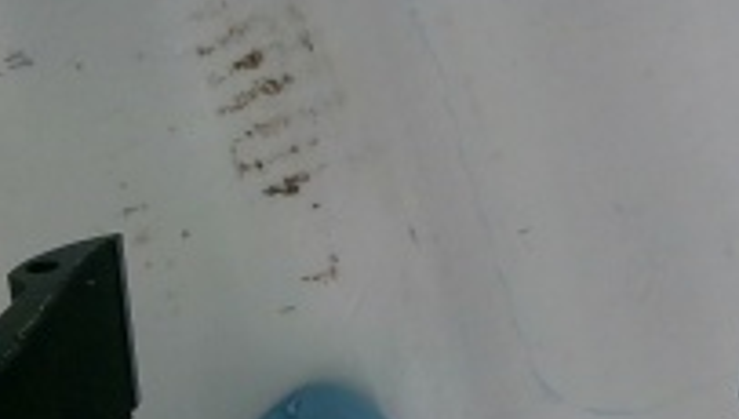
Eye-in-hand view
The depth at the point at (642, 271) is 286 millimeters.
The actual distance between the point at (129, 191) and the point at (398, 242) is close to 97 millimeters.
The straight-line distance between the point at (212, 154) and the point at (253, 162) is 14 millimeters.
Relative to the camera, the point at (253, 162) sits at a depth of 279 millimeters.
The point at (624, 315) lies at roughly 287 millimeters from the camera.
The distance between the lens and the point at (398, 242) is 282 millimeters.
As the crow flies, the point at (642, 271) to the point at (5, 16) is 243 millimeters.
